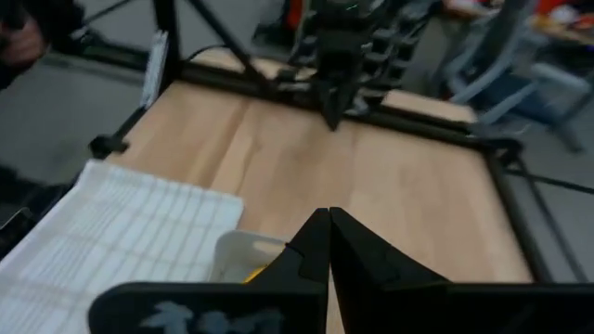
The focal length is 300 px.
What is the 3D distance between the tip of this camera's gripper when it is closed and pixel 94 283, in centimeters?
34.8

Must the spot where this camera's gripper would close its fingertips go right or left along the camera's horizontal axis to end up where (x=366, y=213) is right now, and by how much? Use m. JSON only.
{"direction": "right", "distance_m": 0.101}

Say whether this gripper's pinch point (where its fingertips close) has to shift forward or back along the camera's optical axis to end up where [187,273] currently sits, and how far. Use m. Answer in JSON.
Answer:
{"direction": "forward", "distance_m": 0.258}

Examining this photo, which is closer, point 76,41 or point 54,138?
point 76,41

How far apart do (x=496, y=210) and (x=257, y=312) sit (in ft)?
2.103

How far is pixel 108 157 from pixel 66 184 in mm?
72

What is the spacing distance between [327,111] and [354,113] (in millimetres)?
234

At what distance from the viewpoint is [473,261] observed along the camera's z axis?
472 millimetres

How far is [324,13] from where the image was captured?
44.4cm

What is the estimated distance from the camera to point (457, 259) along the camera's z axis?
18.41 inches

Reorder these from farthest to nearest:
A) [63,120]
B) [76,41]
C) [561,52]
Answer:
[561,52] > [63,120] > [76,41]

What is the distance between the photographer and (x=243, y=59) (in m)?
0.607

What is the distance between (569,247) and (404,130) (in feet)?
5.539

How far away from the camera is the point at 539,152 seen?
2.230m

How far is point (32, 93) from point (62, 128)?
39.2cm

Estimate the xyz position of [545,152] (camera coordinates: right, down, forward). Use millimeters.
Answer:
(1846, -134, 2241)

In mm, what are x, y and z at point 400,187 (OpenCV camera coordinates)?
(186, 32, 552)

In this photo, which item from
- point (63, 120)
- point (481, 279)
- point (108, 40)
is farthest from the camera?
point (63, 120)

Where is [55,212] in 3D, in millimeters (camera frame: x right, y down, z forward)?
(-312, 54, 384)

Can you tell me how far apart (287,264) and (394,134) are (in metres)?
0.641

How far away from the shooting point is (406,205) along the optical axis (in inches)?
20.73

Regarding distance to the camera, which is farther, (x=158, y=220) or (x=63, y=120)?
(x=63, y=120)

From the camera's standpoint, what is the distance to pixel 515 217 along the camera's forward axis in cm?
53.7

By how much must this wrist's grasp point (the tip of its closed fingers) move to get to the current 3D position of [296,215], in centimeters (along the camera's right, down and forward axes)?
(-1.4, 5.2, 36.5)

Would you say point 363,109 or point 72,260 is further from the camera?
point 363,109

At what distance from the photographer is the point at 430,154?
63.3 centimetres

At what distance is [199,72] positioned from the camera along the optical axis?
0.667 meters
